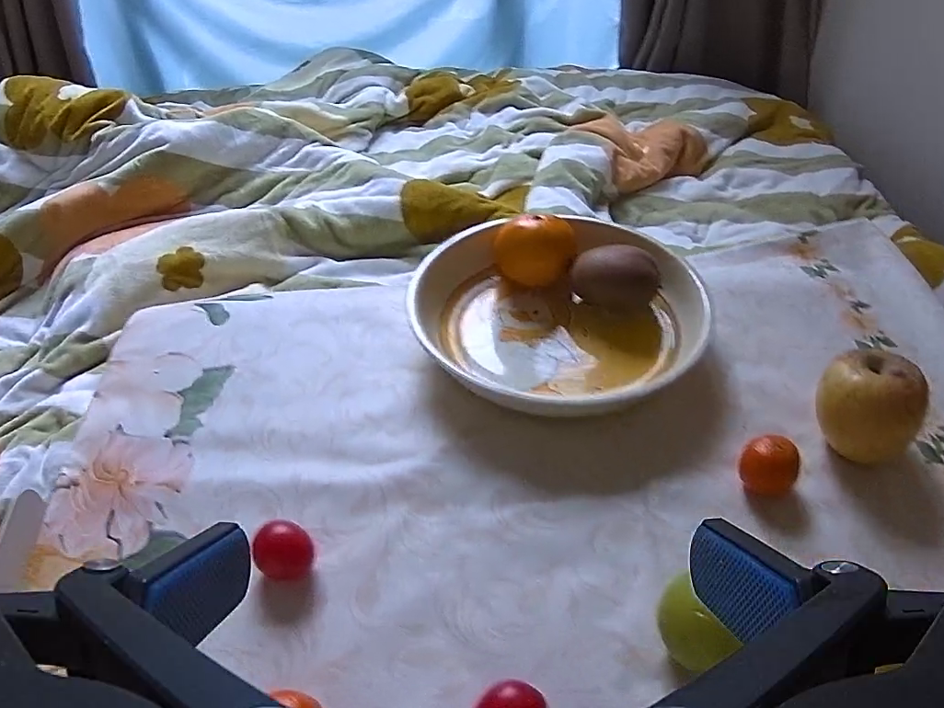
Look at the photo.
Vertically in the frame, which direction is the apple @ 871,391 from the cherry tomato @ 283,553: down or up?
Up
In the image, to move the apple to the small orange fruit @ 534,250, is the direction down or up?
Up
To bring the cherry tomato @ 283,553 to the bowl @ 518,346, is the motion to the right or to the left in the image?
Right
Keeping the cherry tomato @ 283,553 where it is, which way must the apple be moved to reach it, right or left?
Left
